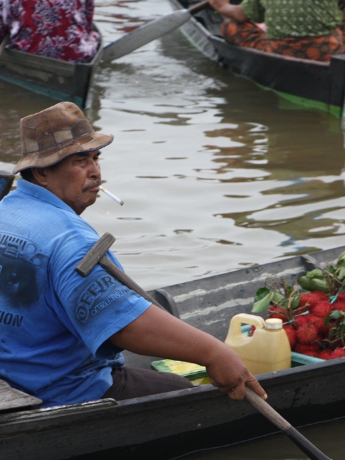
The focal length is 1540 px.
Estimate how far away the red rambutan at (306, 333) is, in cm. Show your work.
Edge pixels: (296, 333), (318, 333)
Real size ≈ 9.3 cm
Size in pixels = 318 - 296 = 22 px
Depth = focal length · real size / size in pixels = 1540 · 9.3 / 22 = 651.0 cm
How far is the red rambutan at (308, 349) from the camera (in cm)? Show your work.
Edge pixels: (294, 346), (319, 350)
Real size ≈ 10.3 cm
Size in pixels = √((319 - 294)² + (350 - 346)²) = 25 px
Depth = focal length · real size / size in pixels = 1540 · 10.3 / 25 = 634.5 cm
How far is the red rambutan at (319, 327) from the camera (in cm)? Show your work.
Edge pixels: (311, 315), (327, 337)
Real size ≈ 11.1 cm
Size in pixels = √((327 - 311)² + (337 - 315)²) = 27 px
Depth = focal length · real size / size in pixels = 1540 · 11.1 / 27 = 633.1 cm
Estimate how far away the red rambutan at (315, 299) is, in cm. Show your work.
Edge pixels: (299, 304), (329, 297)
Real size ≈ 13.1 cm
Size in pixels = √((329 - 299)² + (304 - 297)²) = 31 px
Depth = focal length · real size / size in pixels = 1540 · 13.1 / 31 = 650.8 cm
